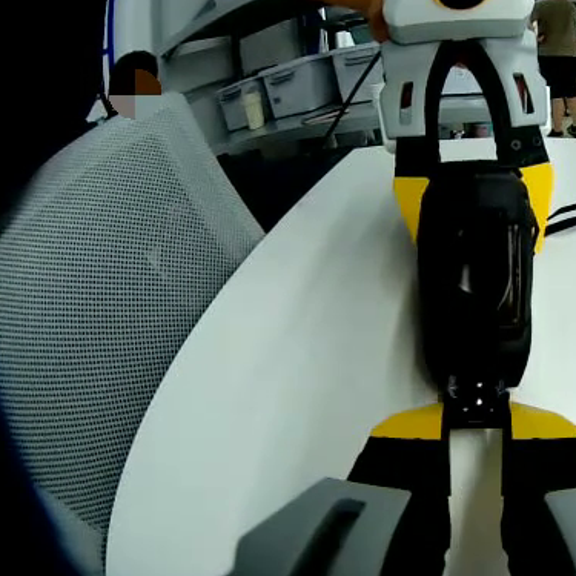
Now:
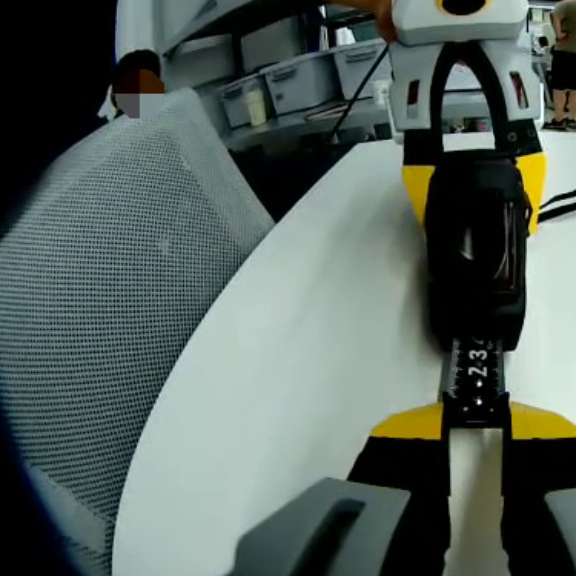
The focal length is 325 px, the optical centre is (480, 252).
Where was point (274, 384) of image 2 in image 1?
[262, 406]
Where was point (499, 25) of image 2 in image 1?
[502, 21]
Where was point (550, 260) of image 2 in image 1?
[555, 270]
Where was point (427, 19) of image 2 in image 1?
[422, 14]
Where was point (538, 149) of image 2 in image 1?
[544, 159]
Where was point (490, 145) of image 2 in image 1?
[492, 154]
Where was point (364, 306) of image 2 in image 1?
[357, 323]
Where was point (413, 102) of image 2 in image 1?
[407, 106]
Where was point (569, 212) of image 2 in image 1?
[575, 225]
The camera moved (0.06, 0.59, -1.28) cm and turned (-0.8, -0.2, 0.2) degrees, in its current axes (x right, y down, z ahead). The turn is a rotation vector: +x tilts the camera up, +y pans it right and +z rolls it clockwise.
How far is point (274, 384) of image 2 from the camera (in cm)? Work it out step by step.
In image 1: (262, 406)
Lens distortion: too large to triangulate
Depth: about 14.1 cm
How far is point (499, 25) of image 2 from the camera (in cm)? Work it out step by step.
In image 1: (502, 21)
Lens distortion: too large to triangulate
Depth: about 14.0 cm
